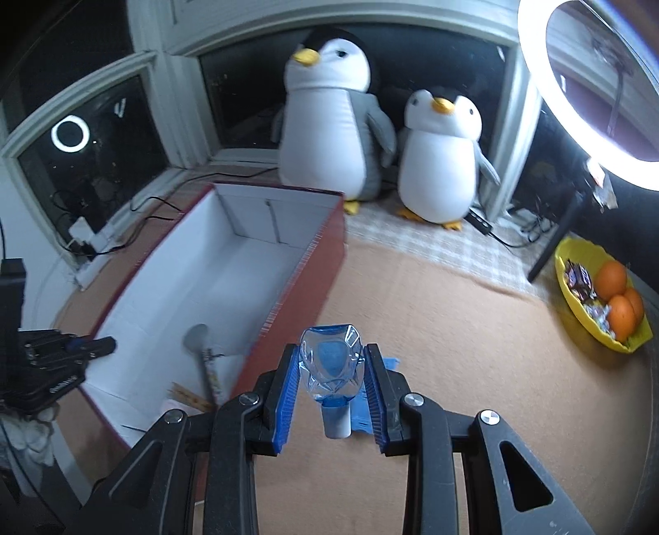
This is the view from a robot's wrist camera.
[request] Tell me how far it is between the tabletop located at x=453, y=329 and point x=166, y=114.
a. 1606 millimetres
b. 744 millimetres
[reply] b
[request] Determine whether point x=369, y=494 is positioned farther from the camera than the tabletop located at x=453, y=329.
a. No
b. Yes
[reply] a
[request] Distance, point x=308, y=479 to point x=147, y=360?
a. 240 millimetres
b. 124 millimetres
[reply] a
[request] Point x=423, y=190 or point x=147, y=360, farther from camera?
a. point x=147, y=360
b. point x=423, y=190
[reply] b
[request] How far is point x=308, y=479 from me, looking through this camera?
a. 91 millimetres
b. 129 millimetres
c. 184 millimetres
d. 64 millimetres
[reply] c
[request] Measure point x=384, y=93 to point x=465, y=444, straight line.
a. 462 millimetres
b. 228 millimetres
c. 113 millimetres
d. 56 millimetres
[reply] a
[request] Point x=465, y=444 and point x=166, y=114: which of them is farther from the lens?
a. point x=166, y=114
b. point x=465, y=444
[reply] a
